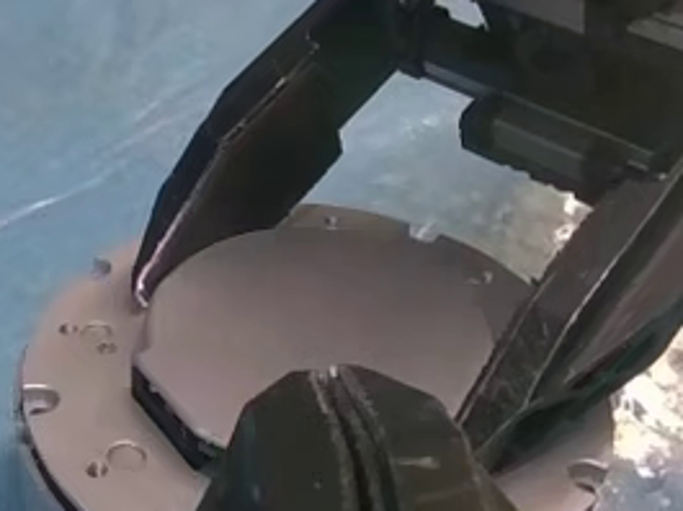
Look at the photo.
The spot at (583, 107) sits 18.4 cm from the camera.
From where the picture was taken, the spot at (338, 29) is about 18.7 cm away.
The real-world distance between the spot at (470, 501) and the spot at (338, 29) is approximately 12.7 cm.
Of the spot at (547, 174) and the spot at (470, 501), the camera is farther from the spot at (547, 174).
